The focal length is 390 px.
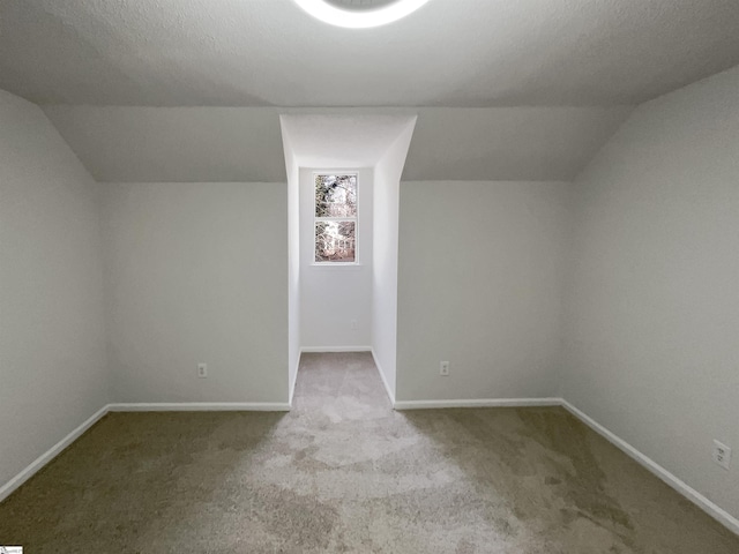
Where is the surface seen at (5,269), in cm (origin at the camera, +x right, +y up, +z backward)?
(-197, 4, -210)

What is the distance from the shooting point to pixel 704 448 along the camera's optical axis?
2.07 m

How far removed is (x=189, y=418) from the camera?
301 cm

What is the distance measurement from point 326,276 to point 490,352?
225 cm

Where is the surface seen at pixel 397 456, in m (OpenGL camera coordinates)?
(0.18, -1.16, -2.50)

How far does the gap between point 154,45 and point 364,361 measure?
351cm

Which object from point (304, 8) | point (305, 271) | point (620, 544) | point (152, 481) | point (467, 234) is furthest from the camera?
point (305, 271)

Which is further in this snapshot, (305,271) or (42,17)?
(305,271)

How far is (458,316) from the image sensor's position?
319 centimetres

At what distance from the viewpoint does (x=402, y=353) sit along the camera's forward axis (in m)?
3.17

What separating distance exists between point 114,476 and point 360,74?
8.67 feet

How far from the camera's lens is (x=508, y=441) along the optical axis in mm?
2682

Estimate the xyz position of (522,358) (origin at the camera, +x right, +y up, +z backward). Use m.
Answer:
(1.28, -0.68, -3.25)

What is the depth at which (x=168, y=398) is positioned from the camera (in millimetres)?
3135

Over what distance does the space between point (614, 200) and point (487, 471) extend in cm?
201

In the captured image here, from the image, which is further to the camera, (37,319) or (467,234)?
(467,234)

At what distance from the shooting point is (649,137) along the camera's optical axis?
2404 mm

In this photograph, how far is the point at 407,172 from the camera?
297 cm

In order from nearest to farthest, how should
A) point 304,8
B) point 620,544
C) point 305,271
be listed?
point 304,8 < point 620,544 < point 305,271

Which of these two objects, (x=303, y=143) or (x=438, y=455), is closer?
(x=438, y=455)

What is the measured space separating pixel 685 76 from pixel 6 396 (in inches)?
156

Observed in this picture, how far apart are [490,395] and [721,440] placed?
1.50 metres

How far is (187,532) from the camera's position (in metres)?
1.83
